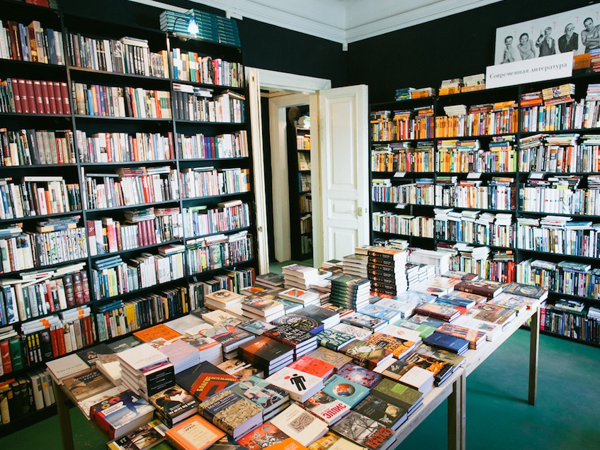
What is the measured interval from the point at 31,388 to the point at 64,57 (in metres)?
2.44

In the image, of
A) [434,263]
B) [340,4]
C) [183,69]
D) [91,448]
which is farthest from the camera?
[340,4]

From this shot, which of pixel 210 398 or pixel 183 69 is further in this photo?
pixel 183 69

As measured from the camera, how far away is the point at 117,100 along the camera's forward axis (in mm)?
3349

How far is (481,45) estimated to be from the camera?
4.47 metres

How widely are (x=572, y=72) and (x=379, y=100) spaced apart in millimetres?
2241

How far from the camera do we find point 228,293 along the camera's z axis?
2.81m

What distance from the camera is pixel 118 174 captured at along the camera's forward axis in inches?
137

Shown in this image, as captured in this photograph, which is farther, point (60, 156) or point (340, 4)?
point (340, 4)

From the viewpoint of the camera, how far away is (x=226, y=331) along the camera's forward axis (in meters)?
2.25

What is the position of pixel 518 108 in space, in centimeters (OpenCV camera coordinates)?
(210, -113, 400)

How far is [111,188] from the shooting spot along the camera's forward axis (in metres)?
3.35

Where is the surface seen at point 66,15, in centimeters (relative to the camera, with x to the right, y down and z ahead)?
(-172, -154, 299)

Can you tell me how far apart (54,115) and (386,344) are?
2.80m

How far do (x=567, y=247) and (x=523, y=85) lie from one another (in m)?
1.58

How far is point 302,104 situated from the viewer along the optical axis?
6.51 meters

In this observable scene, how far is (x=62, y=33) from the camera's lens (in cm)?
298

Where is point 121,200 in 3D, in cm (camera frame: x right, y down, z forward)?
(-150, -20, 343)

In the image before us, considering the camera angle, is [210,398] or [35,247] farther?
[35,247]

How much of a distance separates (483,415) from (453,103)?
10.9ft

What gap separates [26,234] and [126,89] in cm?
138

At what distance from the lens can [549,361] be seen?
3548 millimetres

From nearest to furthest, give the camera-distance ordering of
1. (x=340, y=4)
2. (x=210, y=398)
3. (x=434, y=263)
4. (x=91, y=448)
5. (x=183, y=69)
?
(x=210, y=398) < (x=91, y=448) < (x=434, y=263) < (x=183, y=69) < (x=340, y=4)
